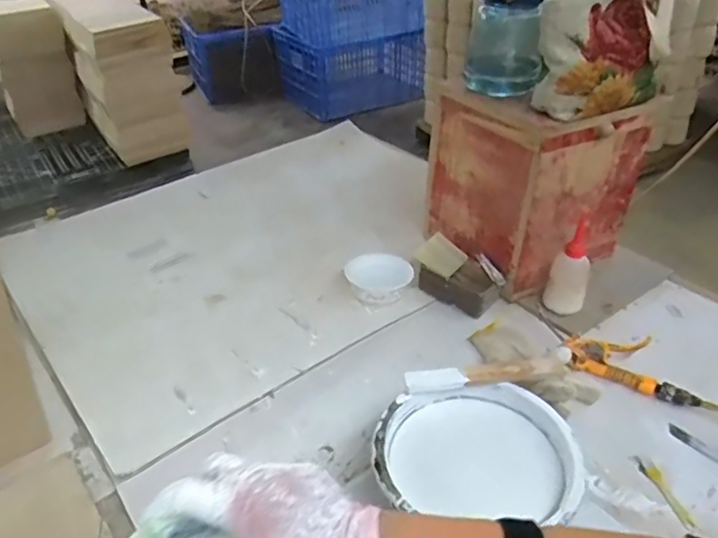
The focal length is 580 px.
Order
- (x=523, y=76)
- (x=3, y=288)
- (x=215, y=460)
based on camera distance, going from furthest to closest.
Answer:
1. (x=3, y=288)
2. (x=523, y=76)
3. (x=215, y=460)

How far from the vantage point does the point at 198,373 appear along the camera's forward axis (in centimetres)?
85.8

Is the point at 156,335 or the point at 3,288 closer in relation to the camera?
the point at 156,335

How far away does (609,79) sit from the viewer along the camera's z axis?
820 mm

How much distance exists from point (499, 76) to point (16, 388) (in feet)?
2.95

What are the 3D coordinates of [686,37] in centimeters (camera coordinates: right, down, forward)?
(137.3, -97.0, 246.9)

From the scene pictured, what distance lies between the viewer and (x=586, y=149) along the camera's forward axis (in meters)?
0.88

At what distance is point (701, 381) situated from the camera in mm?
867

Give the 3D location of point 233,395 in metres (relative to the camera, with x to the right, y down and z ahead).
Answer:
(-0.177, 0.179, 0.818)

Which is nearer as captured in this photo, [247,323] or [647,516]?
[647,516]

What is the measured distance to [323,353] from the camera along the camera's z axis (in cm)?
88.3

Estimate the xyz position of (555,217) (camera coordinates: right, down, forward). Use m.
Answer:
(0.309, -0.080, 0.924)

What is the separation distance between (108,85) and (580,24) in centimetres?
234.3

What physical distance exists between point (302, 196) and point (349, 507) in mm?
956

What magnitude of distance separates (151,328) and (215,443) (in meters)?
0.28

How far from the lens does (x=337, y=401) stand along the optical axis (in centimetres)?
82.8

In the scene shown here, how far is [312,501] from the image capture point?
0.32 m

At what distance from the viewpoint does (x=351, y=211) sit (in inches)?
46.59

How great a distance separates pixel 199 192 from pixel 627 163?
86.1cm

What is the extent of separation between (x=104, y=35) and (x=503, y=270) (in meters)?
2.18

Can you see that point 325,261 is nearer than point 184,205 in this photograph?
Yes

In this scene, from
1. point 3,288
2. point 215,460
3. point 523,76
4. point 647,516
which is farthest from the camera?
point 3,288

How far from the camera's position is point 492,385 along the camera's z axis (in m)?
0.72
